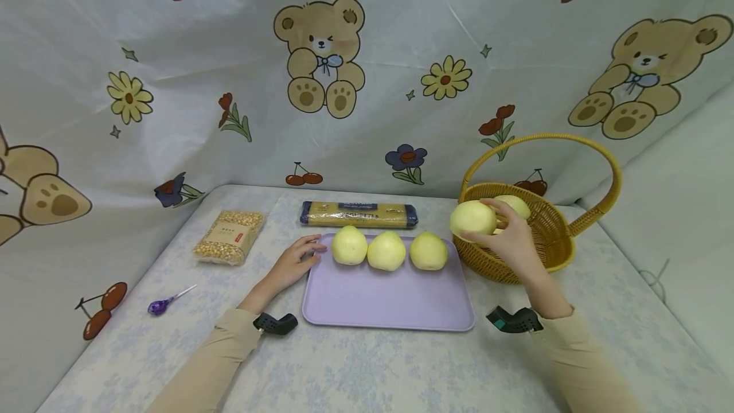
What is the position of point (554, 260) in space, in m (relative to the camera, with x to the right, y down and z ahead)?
(0.380, 0.119, 0.535)

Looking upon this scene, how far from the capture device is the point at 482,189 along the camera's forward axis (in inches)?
25.44

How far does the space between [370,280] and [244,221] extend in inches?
11.89

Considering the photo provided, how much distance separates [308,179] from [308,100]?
223 millimetres

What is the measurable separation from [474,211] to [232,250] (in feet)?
1.487

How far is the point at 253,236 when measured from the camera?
1.903 feet

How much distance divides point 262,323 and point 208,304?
135 mm

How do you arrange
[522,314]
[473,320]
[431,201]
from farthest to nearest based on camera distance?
[431,201]
[473,320]
[522,314]

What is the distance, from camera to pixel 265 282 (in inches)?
18.72

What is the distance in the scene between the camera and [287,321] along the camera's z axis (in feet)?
1.419

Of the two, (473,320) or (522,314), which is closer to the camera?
(522,314)

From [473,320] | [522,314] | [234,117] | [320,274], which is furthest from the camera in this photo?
[234,117]

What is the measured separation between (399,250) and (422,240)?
0.052 meters

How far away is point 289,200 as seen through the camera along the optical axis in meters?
0.699

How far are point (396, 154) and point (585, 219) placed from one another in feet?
1.320

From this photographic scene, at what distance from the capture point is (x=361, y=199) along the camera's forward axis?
70.3cm

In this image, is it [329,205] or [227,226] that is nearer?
[227,226]

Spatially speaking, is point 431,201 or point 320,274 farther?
point 431,201

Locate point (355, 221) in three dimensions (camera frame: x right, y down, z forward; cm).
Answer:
(-1.9, 3.7, 61.7)

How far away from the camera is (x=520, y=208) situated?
59.4 centimetres

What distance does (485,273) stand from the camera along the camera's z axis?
53.2 cm

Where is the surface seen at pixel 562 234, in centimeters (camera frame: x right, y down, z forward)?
(40.8, 6.4, 55.4)

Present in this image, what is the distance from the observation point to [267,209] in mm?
666
